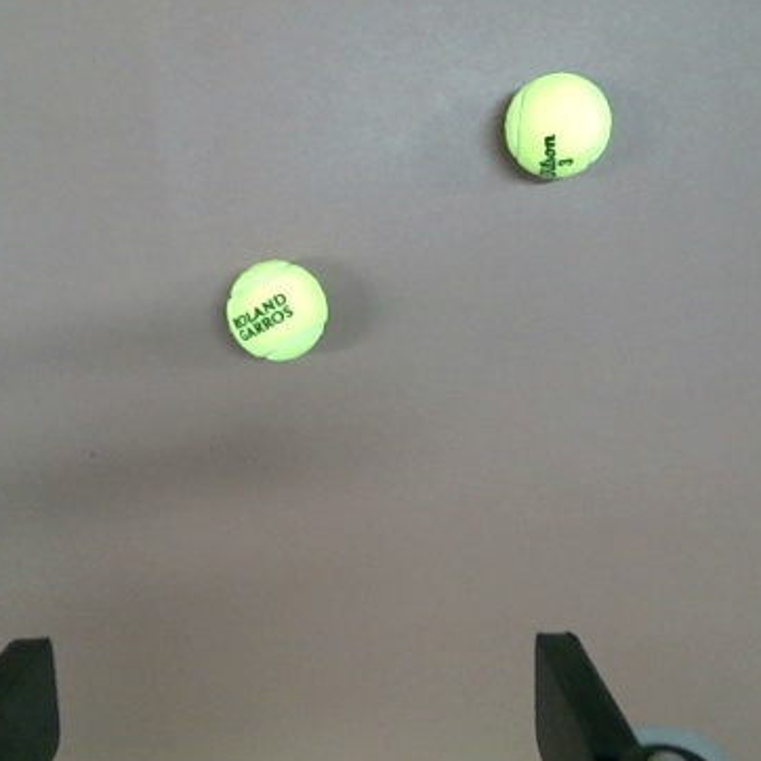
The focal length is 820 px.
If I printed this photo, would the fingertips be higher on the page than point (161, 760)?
yes
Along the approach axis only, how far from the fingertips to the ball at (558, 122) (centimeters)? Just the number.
37.0
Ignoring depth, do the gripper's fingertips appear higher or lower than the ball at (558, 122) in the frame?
lower
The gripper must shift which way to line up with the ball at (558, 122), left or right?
right
